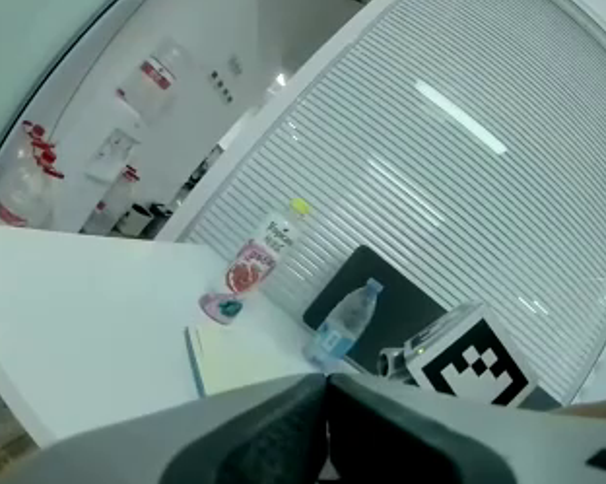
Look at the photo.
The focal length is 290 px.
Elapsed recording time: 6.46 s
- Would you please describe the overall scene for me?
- A white table stands beside a large panel with fine horizontal lines, and a few drinks and other items are on it. A white box-like object with a black and white pattern sits near a dark rectangular surface, and more bottles can be seen in the background. Dark gripper fingers show at the bottom edge.
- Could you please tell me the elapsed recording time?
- The elapsed recording time is 6.46 s.
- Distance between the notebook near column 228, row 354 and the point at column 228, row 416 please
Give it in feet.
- I'd say 1.0 feet.
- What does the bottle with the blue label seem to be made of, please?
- Clear plastic.
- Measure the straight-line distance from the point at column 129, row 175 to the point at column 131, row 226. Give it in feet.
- That's roughly 1.7 feet.
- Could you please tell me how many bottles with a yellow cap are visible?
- Just one.
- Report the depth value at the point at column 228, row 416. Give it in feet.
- 0.2 feet from the camera.
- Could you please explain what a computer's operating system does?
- An operating system manages a computer's hardware and lets other programs run on it.
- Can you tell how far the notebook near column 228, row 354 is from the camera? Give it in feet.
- Estimated at 1.2 feet.
